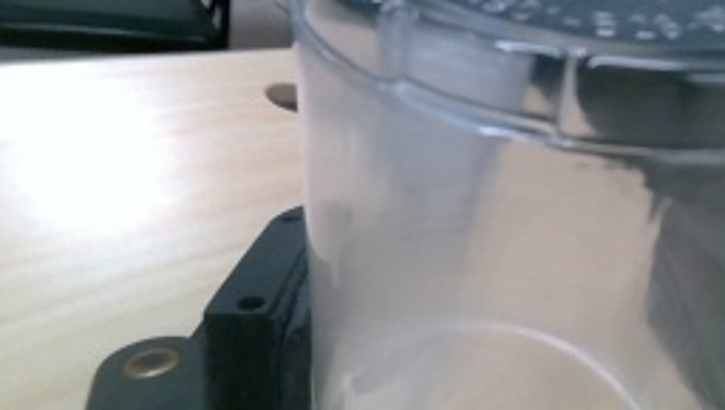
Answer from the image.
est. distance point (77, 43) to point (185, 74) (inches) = 25.8
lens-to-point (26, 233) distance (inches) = 12.9
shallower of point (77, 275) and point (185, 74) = point (77, 275)
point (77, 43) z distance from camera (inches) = 41.2
